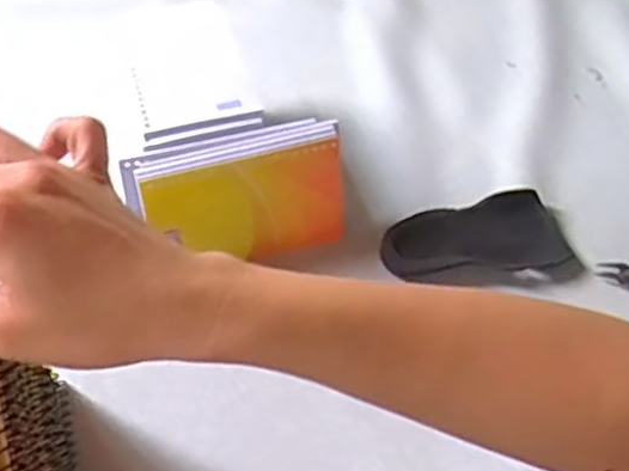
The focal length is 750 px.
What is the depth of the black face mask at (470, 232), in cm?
51.3
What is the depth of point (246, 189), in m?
0.491
